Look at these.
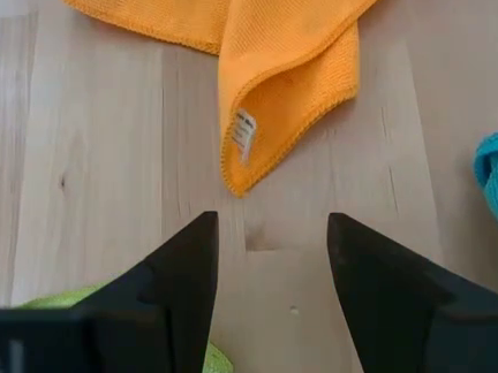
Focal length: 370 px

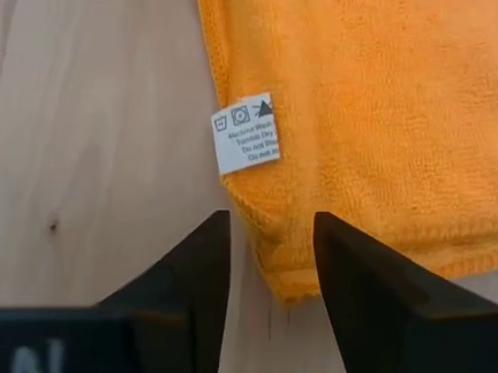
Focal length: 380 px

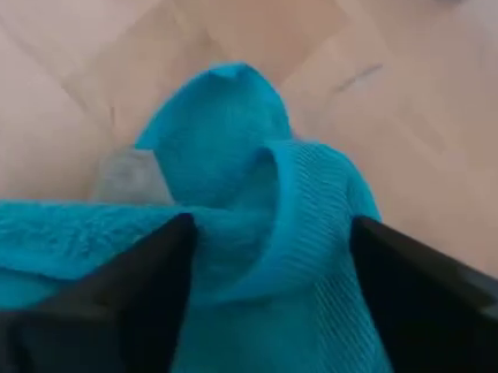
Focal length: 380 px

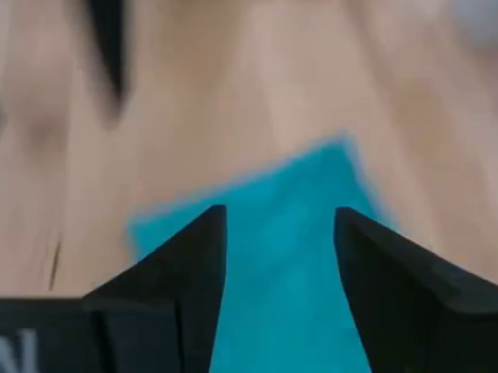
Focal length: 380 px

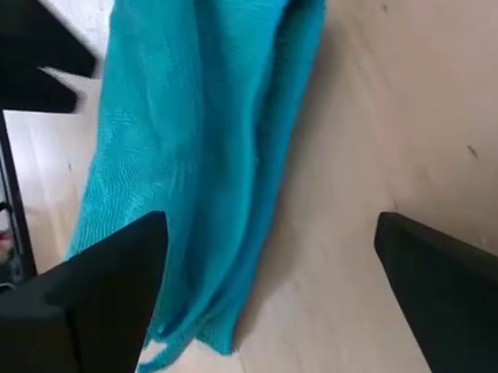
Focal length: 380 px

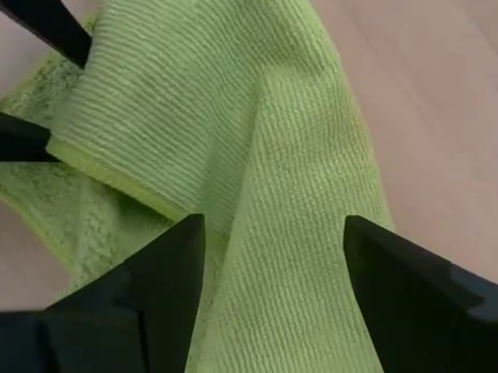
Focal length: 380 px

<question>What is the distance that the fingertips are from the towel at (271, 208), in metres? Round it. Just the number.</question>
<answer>0.02</answer>
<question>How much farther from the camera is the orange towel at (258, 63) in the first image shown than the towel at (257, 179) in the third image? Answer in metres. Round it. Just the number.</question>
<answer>0.08</answer>
